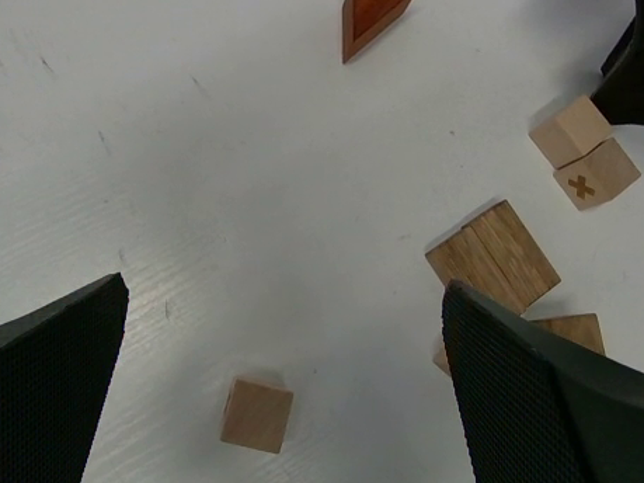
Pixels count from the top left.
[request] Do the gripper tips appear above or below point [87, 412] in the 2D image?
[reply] In the 2D image, the gripper tips are above point [87, 412].
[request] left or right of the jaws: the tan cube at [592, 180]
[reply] Looks like right.
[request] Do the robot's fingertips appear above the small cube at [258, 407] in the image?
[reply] Yes.
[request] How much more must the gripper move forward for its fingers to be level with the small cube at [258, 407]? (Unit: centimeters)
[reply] 2.0 centimeters in the pointing direction.
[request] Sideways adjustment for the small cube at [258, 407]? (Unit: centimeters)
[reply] Around 1.6 centimeters to the left.
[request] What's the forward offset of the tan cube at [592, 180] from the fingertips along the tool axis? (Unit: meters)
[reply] Something like 0.151 meters.
